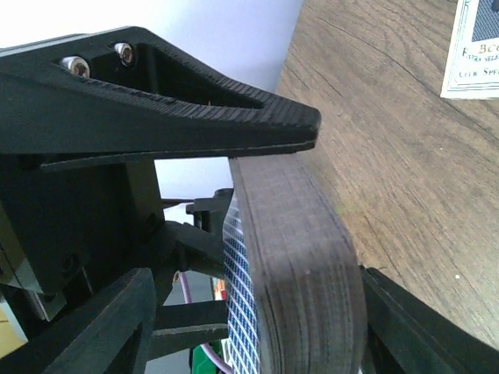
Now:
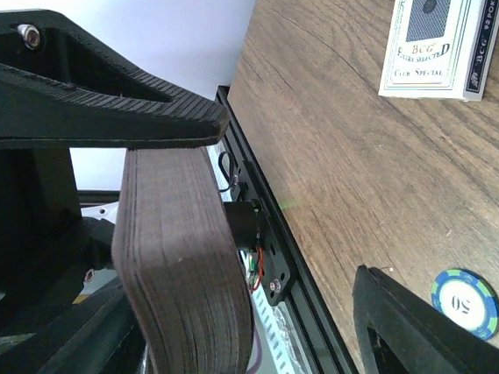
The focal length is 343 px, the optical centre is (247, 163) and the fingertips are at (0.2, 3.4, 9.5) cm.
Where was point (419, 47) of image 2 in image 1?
[488, 46]
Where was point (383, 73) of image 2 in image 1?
[446, 74]
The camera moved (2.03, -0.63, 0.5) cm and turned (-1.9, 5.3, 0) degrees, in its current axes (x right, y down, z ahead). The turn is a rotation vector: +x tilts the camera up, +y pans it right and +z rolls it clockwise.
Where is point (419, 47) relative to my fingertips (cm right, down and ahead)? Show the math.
Match in image 1: (488, 46)
Lens distortion: small
Without the rotation = (488, 46) rotated by (1.9, -5.3, 0) degrees = (446, 40)
Parallax in x = 446 - 419 = 27 px
Pixels from centre = 446 - 247 = 199 px
Depth = (focal length × move right - pixels from centre × move ahead) / parallax = (343 × 2.03 - 199 × 0.5) / 27 = (696.29 - 99.5) / 27 = 596.79 / 27 = 22.1 cm
Right of the camera ≈ 11.2 cm
Down from the camera ≈ -7.6 cm
From the fingertips = (right, down, depth) - fingertips = (11.2, -7.6, 22.1) - (0.2, 3.4, 9.5) = (11.0, -11.0, 12.6) cm
Would the fingertips close on that exact spot? no
